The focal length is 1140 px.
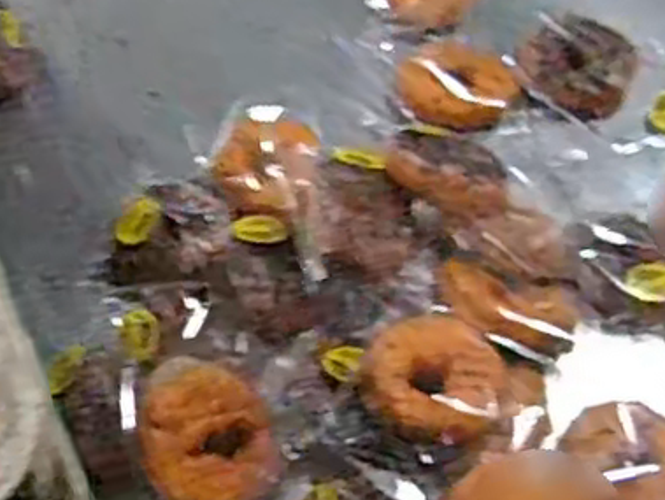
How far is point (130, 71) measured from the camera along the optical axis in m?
1.000

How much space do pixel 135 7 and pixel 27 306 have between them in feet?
1.097

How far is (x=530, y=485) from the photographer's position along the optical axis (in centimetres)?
73.3

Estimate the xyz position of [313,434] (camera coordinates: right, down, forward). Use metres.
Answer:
(-0.013, 0.122, 0.753)

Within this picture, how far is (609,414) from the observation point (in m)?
0.763

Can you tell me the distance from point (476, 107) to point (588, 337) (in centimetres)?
21.8

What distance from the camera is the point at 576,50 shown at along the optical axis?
97.8 centimetres

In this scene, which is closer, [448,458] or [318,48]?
[448,458]

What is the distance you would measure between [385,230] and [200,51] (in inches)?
11.92

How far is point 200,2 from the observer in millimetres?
1035

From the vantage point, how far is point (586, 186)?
0.932 metres

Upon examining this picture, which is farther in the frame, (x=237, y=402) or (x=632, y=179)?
(x=632, y=179)

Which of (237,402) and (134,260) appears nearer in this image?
(237,402)

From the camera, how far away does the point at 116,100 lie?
981 millimetres

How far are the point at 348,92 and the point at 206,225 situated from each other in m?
0.196

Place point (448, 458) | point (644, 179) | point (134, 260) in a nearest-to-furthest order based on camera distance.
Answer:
point (448, 458)
point (134, 260)
point (644, 179)

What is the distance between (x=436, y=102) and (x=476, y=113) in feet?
0.114

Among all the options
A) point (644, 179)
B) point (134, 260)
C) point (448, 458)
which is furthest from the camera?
point (644, 179)

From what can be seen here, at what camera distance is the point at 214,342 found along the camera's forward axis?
2.592 feet

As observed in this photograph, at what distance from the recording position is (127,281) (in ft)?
2.724

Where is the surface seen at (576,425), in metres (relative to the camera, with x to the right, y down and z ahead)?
(0.163, 0.118, 0.765)

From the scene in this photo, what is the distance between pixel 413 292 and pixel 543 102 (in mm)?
247

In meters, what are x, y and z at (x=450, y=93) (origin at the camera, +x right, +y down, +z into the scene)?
(0.096, -0.128, 0.938)
